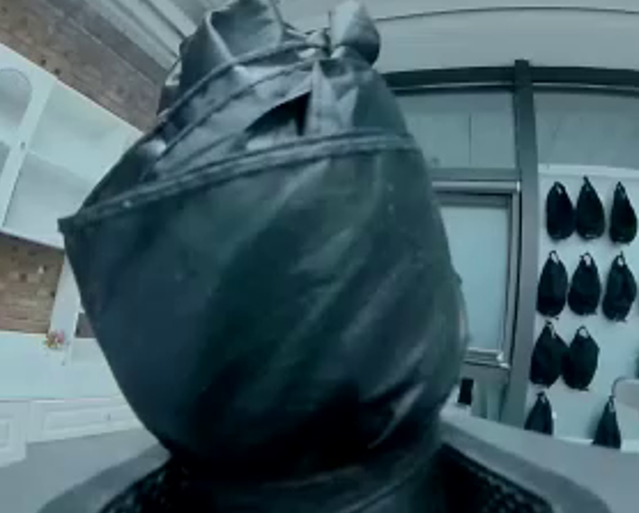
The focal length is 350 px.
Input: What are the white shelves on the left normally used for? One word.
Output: Storage
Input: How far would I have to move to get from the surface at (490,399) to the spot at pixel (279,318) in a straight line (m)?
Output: Estimated: 1.63 meters.
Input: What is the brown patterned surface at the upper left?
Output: A brick wall
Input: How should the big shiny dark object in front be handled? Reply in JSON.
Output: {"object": "large shiny black wrapped item", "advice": "Grip the gathered material at the top gently and avoid snagging or tearing it."}
